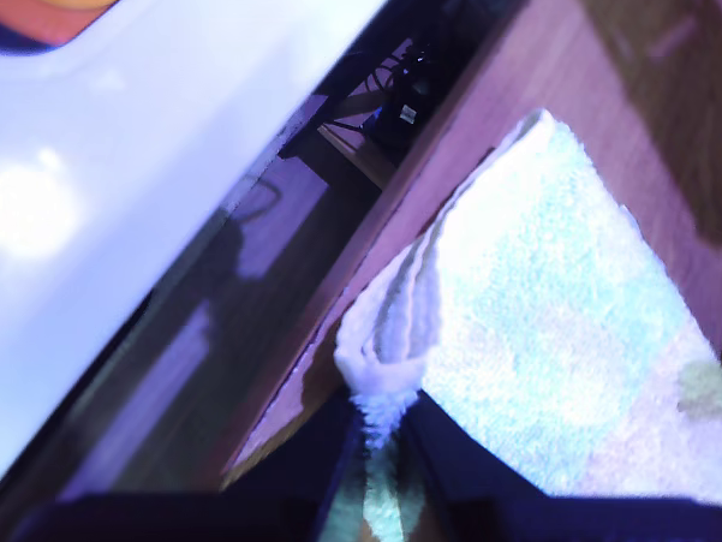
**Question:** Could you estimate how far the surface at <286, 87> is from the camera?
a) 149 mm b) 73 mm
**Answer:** a) 149 mm

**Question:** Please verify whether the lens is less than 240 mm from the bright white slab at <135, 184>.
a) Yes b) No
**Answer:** a) Yes

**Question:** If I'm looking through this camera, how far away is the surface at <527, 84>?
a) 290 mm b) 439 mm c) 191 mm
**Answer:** c) 191 mm

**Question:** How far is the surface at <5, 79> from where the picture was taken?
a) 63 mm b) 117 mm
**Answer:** b) 117 mm

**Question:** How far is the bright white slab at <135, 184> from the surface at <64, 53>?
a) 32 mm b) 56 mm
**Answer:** a) 32 mm

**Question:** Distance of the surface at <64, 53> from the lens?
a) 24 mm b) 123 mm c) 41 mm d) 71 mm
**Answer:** b) 123 mm

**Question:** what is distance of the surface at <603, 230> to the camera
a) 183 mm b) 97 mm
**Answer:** a) 183 mm

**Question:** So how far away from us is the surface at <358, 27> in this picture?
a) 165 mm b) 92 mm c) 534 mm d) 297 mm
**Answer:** a) 165 mm

